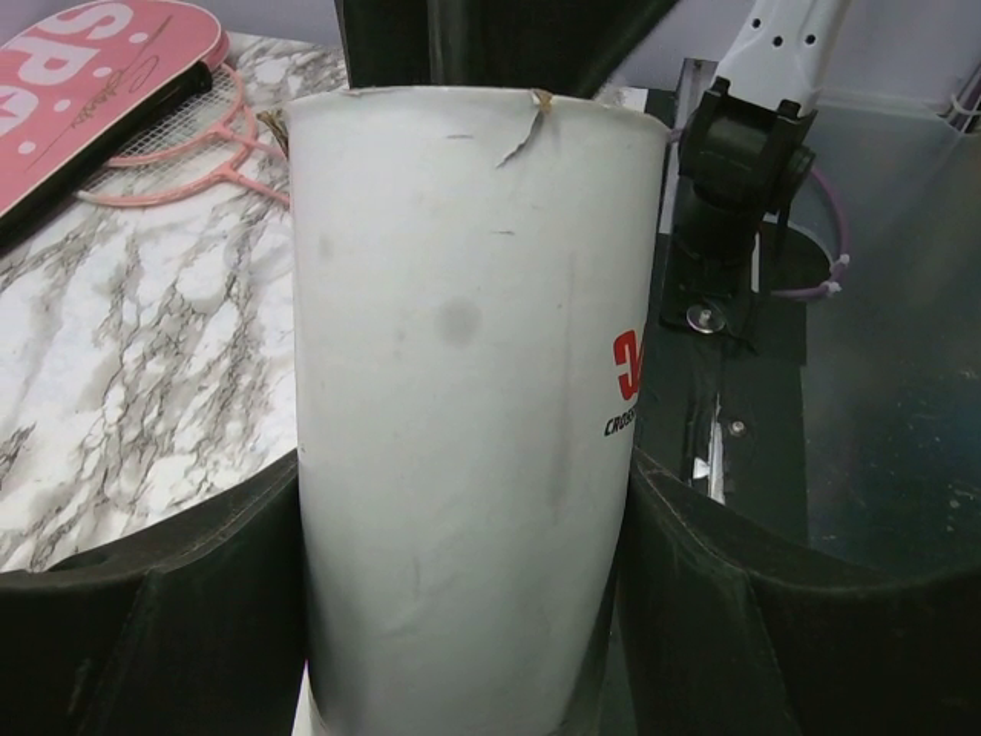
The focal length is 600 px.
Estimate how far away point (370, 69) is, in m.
0.114
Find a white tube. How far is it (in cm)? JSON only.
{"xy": [475, 272], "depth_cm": 7.7}
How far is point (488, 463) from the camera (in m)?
0.084
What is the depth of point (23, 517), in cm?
38.7
